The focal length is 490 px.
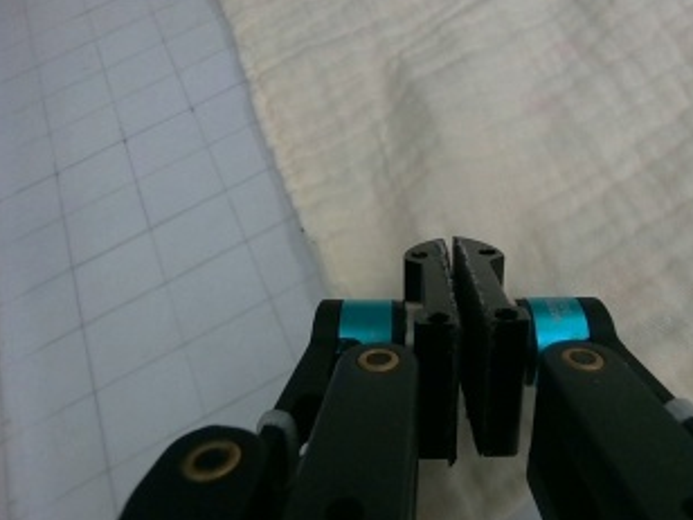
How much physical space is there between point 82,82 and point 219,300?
0.367ft

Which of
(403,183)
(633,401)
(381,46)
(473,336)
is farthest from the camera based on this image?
(381,46)

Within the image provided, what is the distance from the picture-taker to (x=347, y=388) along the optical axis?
6.3 centimetres

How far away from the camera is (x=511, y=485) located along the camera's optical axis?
7.9 cm

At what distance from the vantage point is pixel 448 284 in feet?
0.282

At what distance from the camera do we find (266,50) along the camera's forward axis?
17.0 cm

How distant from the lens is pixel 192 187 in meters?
0.148

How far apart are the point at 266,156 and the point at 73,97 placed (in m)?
0.084

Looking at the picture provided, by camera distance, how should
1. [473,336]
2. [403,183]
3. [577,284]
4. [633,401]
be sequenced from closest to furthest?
[633,401], [473,336], [577,284], [403,183]

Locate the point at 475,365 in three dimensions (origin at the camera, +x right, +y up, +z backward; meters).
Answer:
(0.022, -0.018, -0.080)

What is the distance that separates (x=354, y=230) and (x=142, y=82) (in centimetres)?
10.3

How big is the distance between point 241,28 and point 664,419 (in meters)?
0.177

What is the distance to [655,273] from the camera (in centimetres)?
10.3

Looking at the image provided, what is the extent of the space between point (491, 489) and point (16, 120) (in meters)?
0.193

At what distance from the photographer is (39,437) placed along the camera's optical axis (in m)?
0.122

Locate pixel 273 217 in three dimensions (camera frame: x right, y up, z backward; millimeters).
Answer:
(-19, 12, -136)

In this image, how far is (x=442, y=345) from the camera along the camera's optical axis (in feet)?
0.245

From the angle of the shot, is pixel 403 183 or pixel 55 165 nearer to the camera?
pixel 403 183

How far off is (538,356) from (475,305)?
13mm

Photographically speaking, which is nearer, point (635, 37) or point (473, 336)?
point (473, 336)

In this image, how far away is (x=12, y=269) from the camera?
0.150m

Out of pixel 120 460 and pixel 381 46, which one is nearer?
pixel 120 460

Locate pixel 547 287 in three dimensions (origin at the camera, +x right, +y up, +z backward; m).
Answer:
(0.046, -0.006, -0.108)
